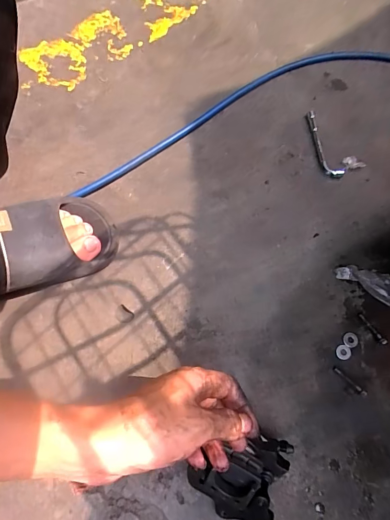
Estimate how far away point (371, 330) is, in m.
0.445
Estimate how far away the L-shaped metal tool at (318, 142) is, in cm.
52.9
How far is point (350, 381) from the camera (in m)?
0.427
